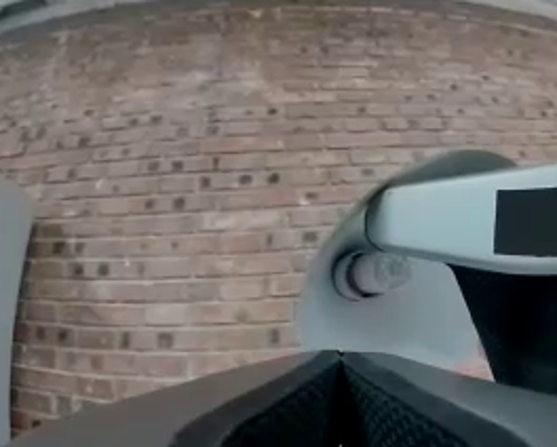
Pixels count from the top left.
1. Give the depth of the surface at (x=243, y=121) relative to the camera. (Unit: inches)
37.6in
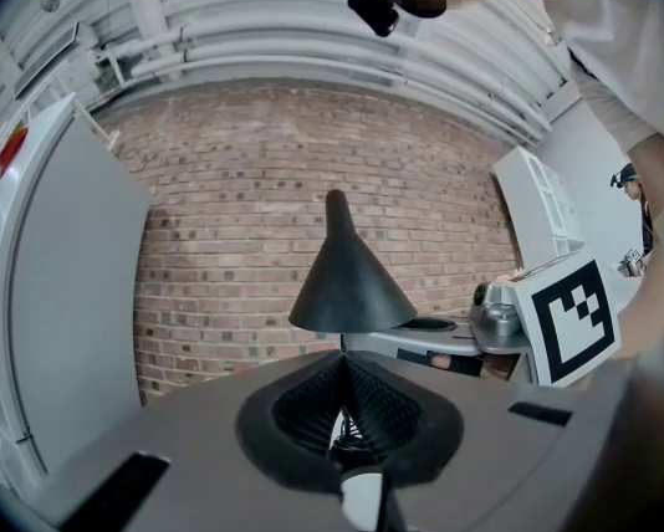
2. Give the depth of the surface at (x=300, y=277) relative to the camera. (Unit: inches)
29.0in
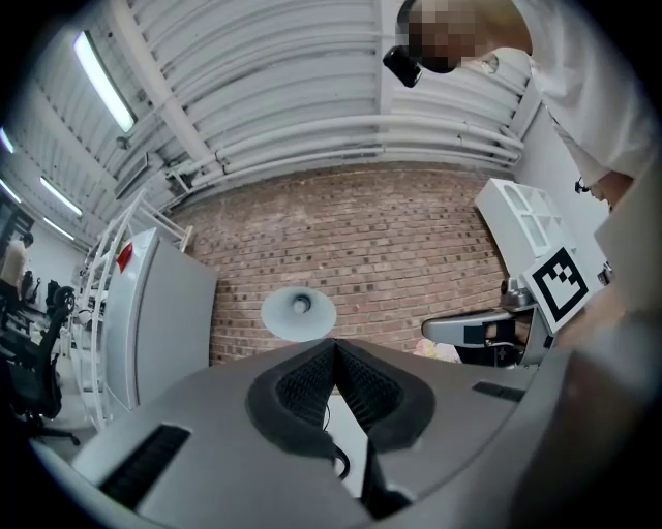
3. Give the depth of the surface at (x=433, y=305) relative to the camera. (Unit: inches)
32.1in
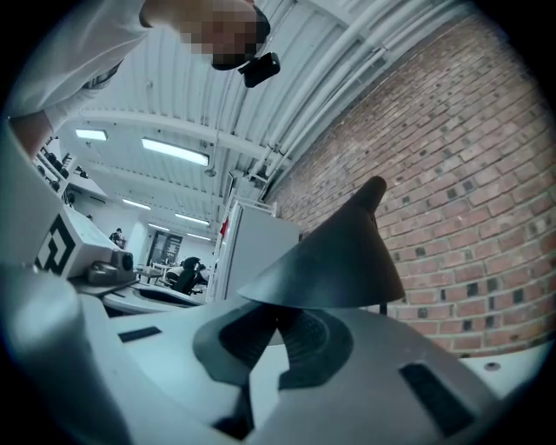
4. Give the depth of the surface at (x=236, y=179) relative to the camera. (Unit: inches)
90.7in
